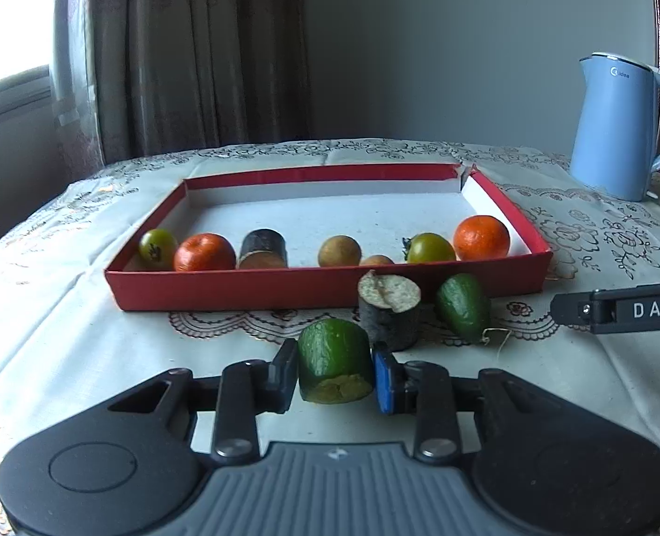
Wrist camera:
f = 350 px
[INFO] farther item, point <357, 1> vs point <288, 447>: Point <357, 1>
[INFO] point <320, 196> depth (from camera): 0.373 meters
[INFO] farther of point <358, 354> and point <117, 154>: Point <117, 154>
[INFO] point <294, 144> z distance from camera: 0.613 meters
